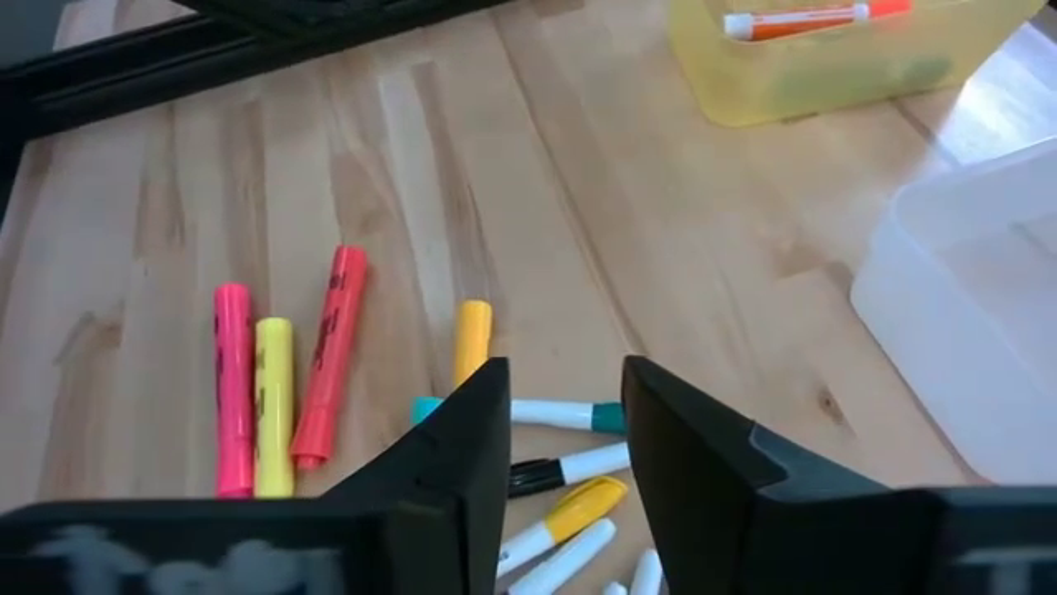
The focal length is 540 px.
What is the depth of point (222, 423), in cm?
26.0
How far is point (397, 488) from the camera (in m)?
0.06
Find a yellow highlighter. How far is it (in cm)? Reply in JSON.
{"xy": [273, 387], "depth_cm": 26.4}
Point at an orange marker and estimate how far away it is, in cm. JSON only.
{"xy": [314, 438], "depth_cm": 25.0}
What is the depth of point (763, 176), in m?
0.31
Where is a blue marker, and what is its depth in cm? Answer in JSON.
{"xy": [564, 414], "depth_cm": 24.9}
